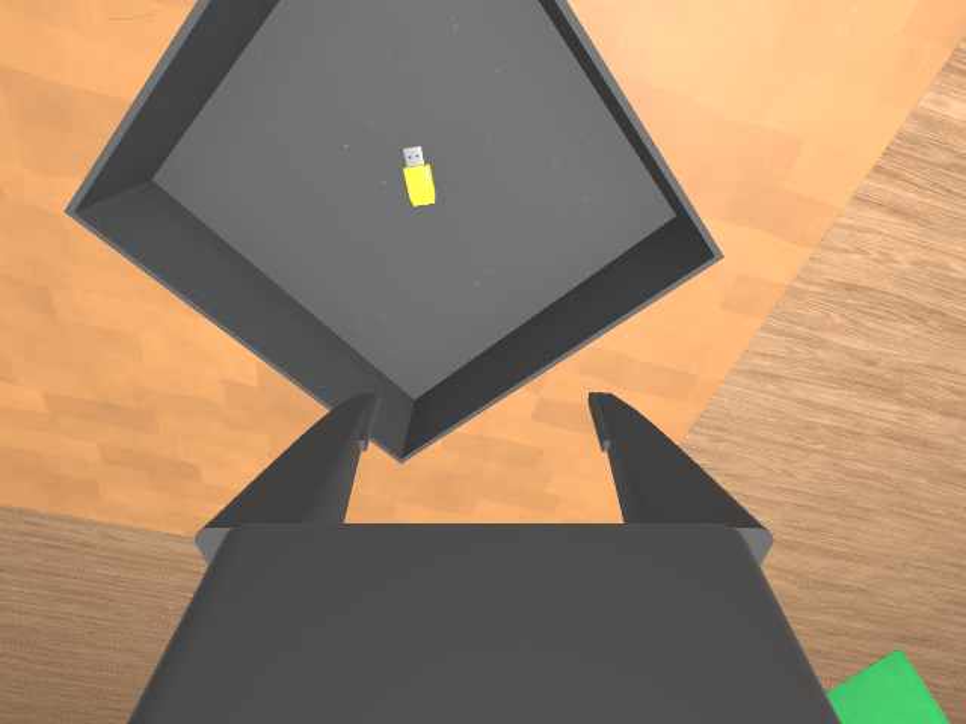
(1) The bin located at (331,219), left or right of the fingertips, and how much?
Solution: 11.3 cm left.
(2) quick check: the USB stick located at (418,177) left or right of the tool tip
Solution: Left.
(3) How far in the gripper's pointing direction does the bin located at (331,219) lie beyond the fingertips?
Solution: About 20.8 cm.
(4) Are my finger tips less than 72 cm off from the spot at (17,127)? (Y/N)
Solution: Y.
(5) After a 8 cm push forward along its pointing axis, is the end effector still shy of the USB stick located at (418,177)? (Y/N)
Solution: Y.
